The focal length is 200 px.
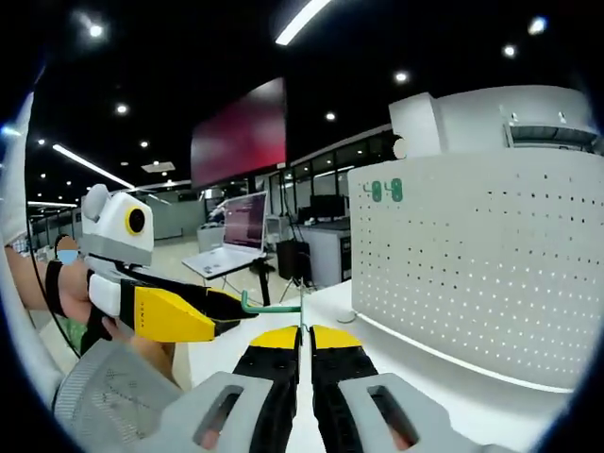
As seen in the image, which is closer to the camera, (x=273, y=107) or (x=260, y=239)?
(x=273, y=107)

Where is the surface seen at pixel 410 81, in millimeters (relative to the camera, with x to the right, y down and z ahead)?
(1569, -2270, 2017)

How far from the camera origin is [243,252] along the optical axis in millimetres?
815

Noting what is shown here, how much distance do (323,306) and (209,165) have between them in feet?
2.364

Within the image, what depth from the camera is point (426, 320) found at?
30.6cm

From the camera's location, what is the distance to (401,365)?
0.912 ft

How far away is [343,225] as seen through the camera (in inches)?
105.97

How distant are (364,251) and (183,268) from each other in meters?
3.994

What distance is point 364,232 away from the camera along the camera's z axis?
43.5 cm

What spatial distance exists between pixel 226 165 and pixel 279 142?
0.851 ft

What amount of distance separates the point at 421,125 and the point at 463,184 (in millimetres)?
2589

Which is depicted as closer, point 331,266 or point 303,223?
point 331,266

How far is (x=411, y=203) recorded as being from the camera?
1.052ft

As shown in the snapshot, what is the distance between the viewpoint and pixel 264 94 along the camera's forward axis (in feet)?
1.902

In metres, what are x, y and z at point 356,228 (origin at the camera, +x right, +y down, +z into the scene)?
(0.120, -0.011, 0.458)

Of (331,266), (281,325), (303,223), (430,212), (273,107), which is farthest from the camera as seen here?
(303,223)

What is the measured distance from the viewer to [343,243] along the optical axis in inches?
90.57

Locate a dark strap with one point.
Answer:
[53,287]
